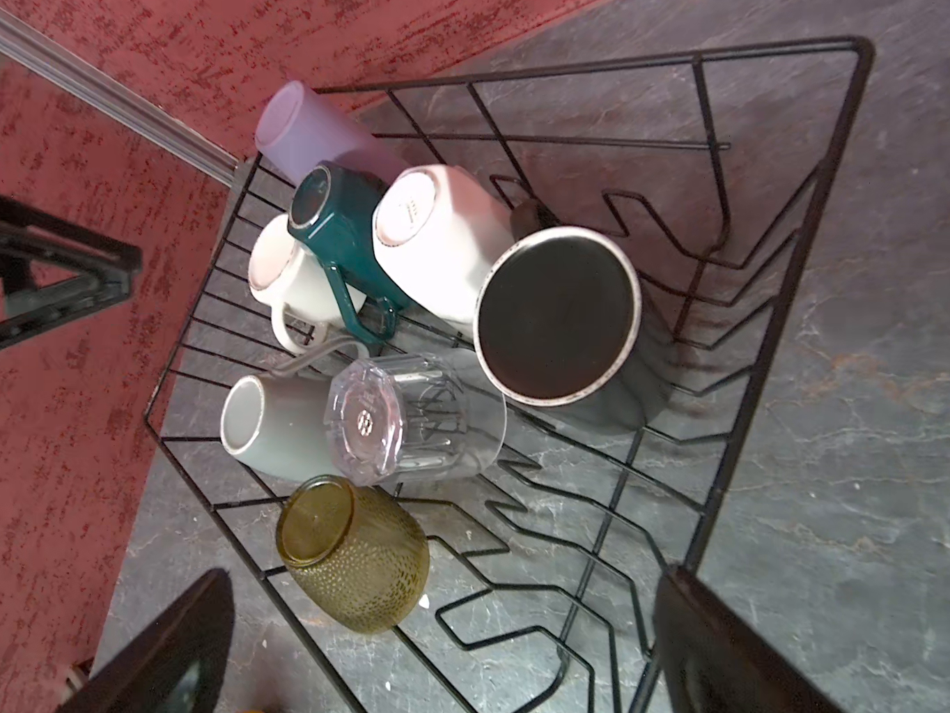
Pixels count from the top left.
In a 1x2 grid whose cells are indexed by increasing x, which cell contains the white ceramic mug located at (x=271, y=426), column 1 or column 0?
column 0

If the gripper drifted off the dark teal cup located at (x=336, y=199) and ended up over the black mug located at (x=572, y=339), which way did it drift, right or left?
right

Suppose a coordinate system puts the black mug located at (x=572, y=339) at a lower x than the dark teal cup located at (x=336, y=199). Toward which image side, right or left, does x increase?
left

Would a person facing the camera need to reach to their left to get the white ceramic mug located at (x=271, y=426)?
no

